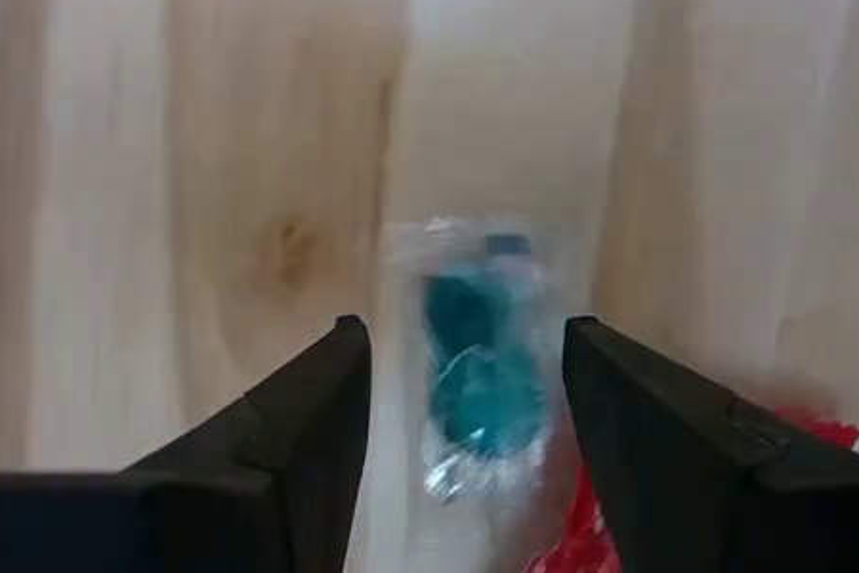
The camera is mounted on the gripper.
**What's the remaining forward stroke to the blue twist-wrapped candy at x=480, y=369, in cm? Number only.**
1.8

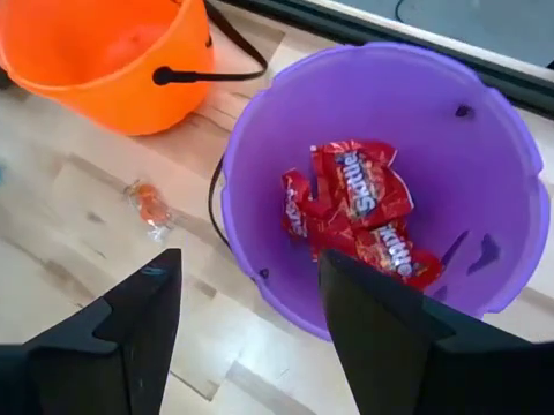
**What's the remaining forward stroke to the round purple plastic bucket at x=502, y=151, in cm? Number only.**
11.7

